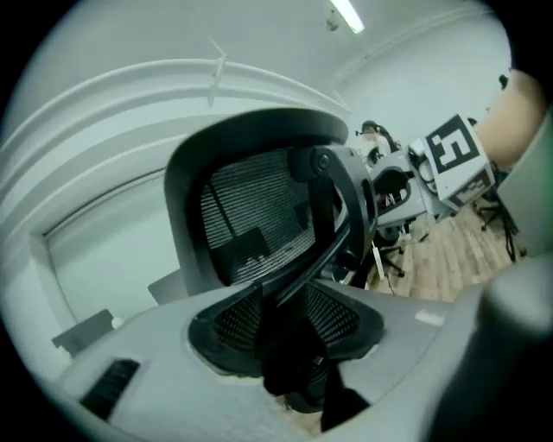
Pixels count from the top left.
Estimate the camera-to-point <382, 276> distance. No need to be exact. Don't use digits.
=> Sixty-six centimetres
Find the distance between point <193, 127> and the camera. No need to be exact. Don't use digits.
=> Seventy-seven centimetres
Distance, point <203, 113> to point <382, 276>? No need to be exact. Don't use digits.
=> One hundred sixty-nine centimetres
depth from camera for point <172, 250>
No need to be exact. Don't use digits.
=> Seventy-seven centimetres
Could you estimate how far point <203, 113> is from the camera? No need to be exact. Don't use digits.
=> Seventy-four centimetres
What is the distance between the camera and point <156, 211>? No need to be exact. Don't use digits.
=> Seventy-four centimetres
